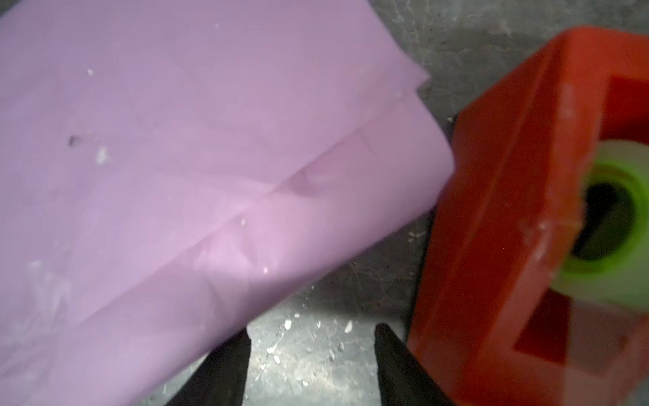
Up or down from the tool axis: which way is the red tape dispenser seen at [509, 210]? It's up in the gripper's frame.
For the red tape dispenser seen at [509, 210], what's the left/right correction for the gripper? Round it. Looks like 0.07 m to the right.
